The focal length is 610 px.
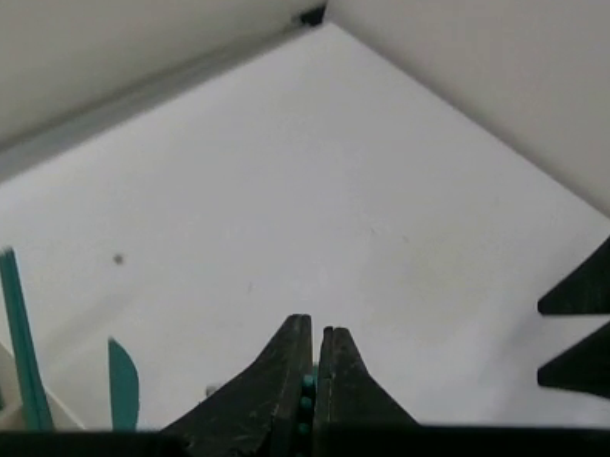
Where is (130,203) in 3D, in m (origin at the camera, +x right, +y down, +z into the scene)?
(-0.182, -0.025, 0.648)

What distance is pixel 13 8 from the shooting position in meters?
0.58

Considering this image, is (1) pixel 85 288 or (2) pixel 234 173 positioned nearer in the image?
(1) pixel 85 288

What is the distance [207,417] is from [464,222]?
69.0 centimetres

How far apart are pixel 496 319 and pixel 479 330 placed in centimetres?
2.9

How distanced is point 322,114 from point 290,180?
13.5 cm

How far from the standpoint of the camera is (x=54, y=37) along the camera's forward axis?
0.63m

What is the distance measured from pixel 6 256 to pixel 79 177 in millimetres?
363

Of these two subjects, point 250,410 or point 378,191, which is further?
point 378,191

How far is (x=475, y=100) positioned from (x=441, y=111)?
51mm

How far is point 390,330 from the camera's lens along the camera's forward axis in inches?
24.31

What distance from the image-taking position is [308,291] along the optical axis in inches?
24.67

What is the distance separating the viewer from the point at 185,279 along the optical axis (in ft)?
1.98

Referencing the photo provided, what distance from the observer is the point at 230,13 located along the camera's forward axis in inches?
32.13

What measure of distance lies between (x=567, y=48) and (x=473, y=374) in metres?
0.43

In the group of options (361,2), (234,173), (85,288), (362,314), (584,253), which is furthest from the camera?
(361,2)

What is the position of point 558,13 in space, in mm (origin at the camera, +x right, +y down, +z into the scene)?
(310, -264, 737)

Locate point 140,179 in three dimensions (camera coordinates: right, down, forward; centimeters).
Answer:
(-17.7, -5.2, 67.2)

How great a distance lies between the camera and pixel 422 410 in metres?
0.57

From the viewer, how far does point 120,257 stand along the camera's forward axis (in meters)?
0.60

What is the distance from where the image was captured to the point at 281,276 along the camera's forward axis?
2.068ft

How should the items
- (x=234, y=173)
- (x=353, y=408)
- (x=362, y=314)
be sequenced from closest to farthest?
1. (x=353, y=408)
2. (x=362, y=314)
3. (x=234, y=173)

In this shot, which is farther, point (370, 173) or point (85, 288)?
point (370, 173)
